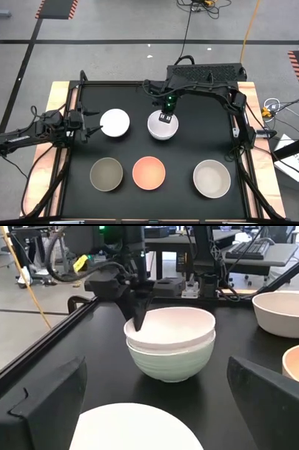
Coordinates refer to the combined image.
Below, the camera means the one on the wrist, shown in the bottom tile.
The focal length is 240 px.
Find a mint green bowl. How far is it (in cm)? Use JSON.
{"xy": [171, 361], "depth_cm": 35.7}
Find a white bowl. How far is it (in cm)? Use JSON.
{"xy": [171, 325], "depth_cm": 46.8}
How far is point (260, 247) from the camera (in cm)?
114.7
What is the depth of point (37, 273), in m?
4.477
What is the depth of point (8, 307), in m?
3.348
